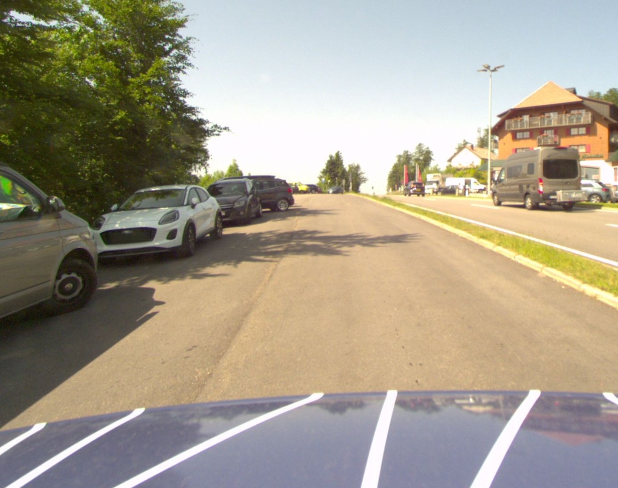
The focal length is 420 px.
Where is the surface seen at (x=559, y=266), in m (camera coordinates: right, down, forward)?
(3.97, 0.40, 6.11)

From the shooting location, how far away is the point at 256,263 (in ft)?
29.0

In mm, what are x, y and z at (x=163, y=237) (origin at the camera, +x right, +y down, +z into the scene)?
(-2642, -196, 8902)

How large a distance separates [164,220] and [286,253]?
8.18 ft

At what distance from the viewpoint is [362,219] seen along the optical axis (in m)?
16.1

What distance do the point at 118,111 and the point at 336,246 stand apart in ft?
30.2

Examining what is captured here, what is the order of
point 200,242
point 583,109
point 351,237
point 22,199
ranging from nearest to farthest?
point 22,199 → point 200,242 → point 351,237 → point 583,109

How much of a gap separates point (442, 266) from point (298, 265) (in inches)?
106

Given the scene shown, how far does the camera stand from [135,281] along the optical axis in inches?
331

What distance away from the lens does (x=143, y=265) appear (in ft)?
32.2

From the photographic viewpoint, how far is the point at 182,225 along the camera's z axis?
367 inches

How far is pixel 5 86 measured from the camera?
32.1 feet

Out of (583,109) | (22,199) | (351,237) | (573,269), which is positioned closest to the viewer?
(22,199)

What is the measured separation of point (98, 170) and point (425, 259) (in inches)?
415

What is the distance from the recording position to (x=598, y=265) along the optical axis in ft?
21.3

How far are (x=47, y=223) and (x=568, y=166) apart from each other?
53.7 ft

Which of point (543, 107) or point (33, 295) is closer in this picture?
point (33, 295)

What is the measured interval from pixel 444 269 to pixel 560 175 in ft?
36.8

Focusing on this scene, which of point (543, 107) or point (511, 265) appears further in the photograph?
point (543, 107)

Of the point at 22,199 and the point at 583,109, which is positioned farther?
the point at 583,109

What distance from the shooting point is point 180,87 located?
60.9 feet

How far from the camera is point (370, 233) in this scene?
474 inches

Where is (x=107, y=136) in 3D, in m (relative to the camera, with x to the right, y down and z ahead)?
(-6.07, -3.44, 14.39)
